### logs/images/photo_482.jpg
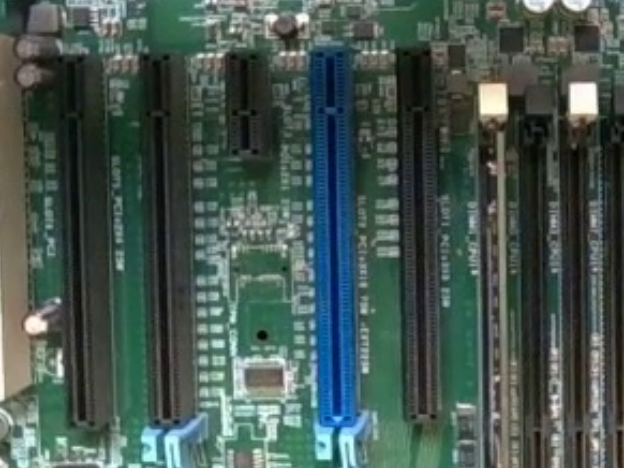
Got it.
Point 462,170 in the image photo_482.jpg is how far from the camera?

20.7 cm

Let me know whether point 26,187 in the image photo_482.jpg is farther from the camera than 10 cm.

Yes

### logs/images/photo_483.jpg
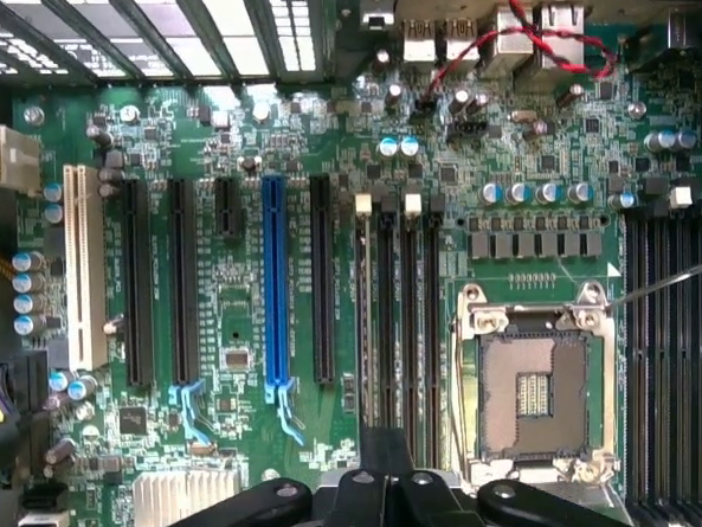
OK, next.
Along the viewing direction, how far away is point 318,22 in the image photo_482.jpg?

21.0 cm

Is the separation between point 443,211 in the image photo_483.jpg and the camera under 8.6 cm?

No

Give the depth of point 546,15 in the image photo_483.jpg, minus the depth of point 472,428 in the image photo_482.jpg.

-3.0 cm

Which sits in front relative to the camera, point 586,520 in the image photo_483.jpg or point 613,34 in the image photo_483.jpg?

Point 586,520 in the image photo_483.jpg

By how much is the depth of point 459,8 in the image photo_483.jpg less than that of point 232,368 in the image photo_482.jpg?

3.6 cm

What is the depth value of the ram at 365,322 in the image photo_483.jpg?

21.0 cm

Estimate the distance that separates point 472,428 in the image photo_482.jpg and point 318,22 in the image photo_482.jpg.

10.9 cm

